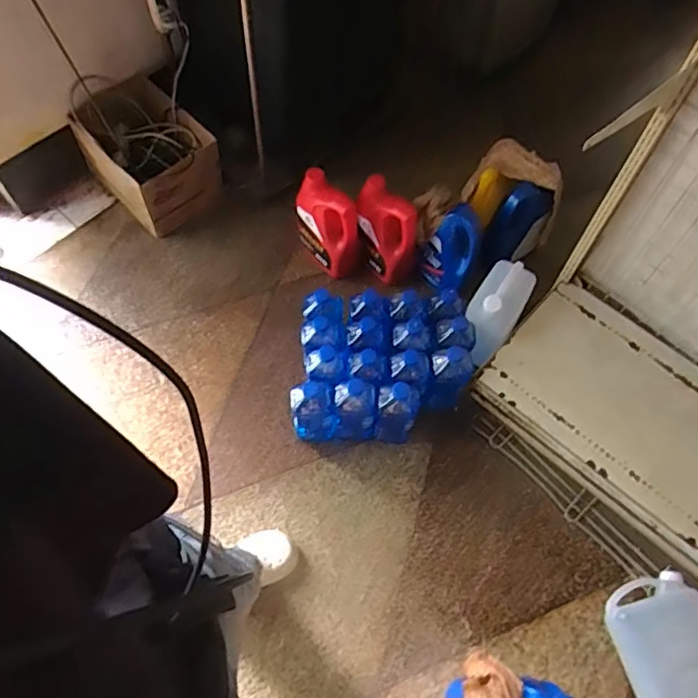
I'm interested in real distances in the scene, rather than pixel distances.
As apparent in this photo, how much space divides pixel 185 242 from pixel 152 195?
194 mm

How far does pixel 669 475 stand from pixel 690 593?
260mm

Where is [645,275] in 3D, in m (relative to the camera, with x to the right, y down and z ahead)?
(0.746, -0.186, 1.499)

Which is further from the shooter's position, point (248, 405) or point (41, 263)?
point (41, 263)

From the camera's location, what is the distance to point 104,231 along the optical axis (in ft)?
6.341

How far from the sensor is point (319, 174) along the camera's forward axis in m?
1.700

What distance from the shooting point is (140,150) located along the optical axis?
1.886m

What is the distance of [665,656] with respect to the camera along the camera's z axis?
1.287 meters

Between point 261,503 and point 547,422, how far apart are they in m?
0.743

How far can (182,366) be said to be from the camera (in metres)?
1.694

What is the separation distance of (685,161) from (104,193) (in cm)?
167.9

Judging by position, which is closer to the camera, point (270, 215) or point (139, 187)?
point (139, 187)

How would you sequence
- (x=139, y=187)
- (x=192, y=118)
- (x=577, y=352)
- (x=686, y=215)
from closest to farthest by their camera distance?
(x=686, y=215) < (x=577, y=352) < (x=139, y=187) < (x=192, y=118)

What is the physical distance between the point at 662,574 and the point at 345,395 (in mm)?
869

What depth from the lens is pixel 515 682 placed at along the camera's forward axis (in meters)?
1.080

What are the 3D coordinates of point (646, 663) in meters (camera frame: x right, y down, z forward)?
(0.649, 0.687, 1.300)

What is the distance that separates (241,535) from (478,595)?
1.951ft

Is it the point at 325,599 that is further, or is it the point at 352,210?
the point at 352,210

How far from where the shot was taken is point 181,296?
1.846 m

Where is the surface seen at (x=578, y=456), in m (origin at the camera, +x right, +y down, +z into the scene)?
(0.546, 0.257, 1.418)

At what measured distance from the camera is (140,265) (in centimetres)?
185.3

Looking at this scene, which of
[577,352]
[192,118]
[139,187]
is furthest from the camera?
[192,118]

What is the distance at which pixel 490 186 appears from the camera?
176.8 centimetres
